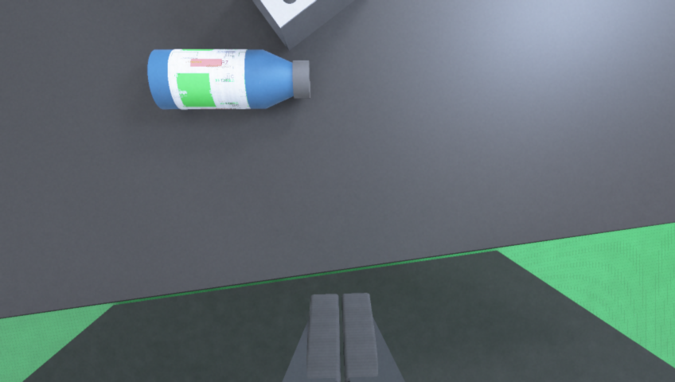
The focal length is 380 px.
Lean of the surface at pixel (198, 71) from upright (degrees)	81
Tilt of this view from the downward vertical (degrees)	9
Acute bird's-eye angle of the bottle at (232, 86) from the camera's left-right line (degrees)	1
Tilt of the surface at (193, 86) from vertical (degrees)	71
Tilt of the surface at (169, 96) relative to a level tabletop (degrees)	40
